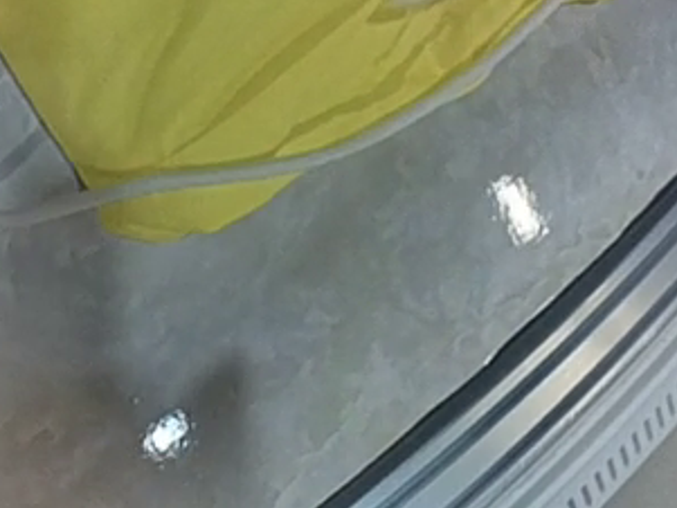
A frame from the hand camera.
Operator: farther from camera: pixel (131, 91) than pixel (590, 205)? Write 1 for yes and 0 for no.
Robot: 0
Operator: Report the depth value at pixel (223, 3).
Robot: 0.220 metres
Operator: As seen in the photo, which lies farther from the camera: pixel (392, 77) or pixel (450, 356)?
Robot: pixel (450, 356)
Operator: Please give distance of pixel (450, 356) from pixel (392, 77).
Robot: 0.137 metres
